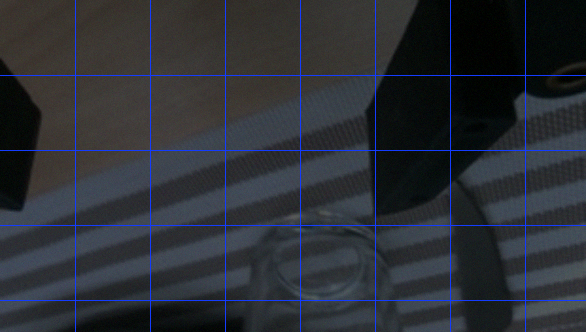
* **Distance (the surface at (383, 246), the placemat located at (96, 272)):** 136 millimeters
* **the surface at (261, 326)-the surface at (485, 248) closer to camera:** the surface at (261, 326)
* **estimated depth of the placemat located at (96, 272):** 219 millimeters
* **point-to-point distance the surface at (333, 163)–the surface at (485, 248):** 76 millimeters
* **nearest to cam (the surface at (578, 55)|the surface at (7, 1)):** the surface at (578, 55)
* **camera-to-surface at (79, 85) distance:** 162 millimeters
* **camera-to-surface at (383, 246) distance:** 205 millimeters
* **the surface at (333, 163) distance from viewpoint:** 180 millimeters
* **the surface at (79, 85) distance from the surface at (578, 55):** 149 millimeters
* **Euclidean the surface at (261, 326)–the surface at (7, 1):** 136 millimeters
